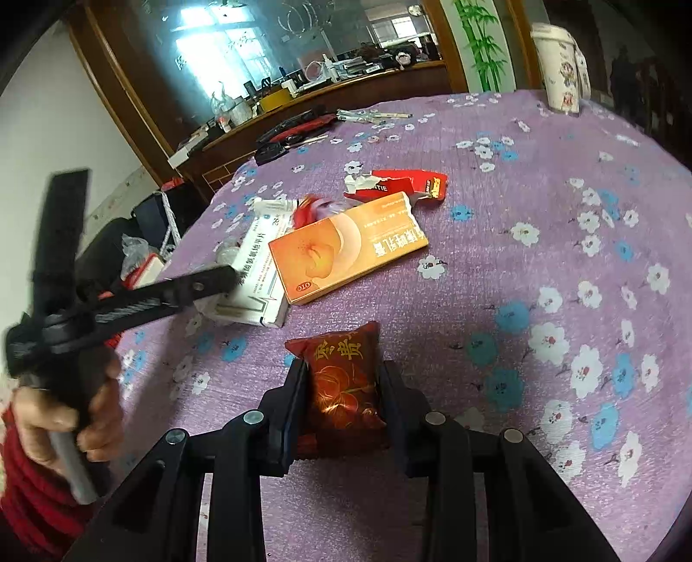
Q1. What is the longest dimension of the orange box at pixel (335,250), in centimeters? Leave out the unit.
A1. 9.7

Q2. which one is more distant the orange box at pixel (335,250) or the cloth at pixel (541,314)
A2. orange box

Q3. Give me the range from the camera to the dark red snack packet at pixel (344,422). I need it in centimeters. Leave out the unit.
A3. 9.7

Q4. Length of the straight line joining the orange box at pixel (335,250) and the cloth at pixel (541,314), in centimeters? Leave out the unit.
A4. 13.2

